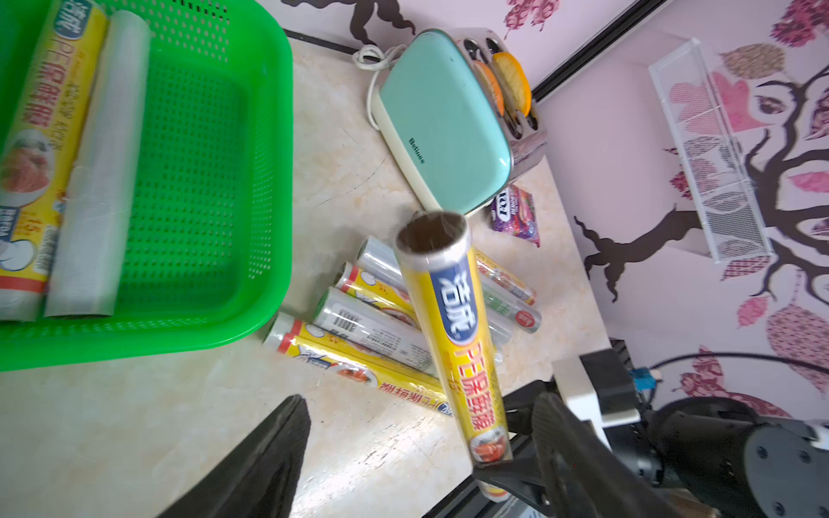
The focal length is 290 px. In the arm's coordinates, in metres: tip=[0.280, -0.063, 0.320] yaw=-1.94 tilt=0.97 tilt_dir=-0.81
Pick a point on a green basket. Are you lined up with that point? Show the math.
Green basket: at (205, 277)
Spot straight below the gripper: (279, 382)
Gap right in the image: about -0.094 m
Gap up in the image: about 0.102 m
Image right, in the arm's axes = (cos(yaw), sin(yaw)) = (cos(-1.94), sin(-1.94)) = (-0.361, -0.933)
Image up, in the arm's axes = (-sin(yaw), cos(yaw)) = (0.933, -0.361)
Move = gap right * image right + gap up * image up = -0.094 * (-0.361, -0.933) + 0.102 * (0.933, -0.361) = (0.129, 0.051) m
Goal = tip + move = (0.280, -0.063) + (0.129, 0.051) = (0.409, -0.012) m
Length of the move = sqrt(0.129^2 + 0.051^2) = 0.139 m
Lined up (within 0.02 m)? 0.139 >= 0.02, so no
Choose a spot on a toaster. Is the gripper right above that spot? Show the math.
Toaster: at (462, 148)
Spot straight below the gripper: (279, 382)
Gap right in the image: about 0.182 m
Gap up in the image: about 0.300 m
Image right, in the arm's axes = (cos(yaw), sin(yaw)) = (cos(-1.94), sin(-1.94)) = (-0.361, -0.933)
Image up, in the arm's axes = (-sin(yaw), cos(yaw)) = (0.933, -0.361)
Move = gap right * image right + gap up * image up = 0.182 * (-0.361, -0.933) + 0.300 * (0.933, -0.361) = (0.214, -0.278) m
Goal = tip + move = (0.280, -0.063) + (0.214, -0.278) = (0.494, -0.341) m
Length of the move = sqrt(0.214^2 + (-0.278)^2) = 0.351 m
Lined up (within 0.02 m)? 0.351 >= 0.02, so no
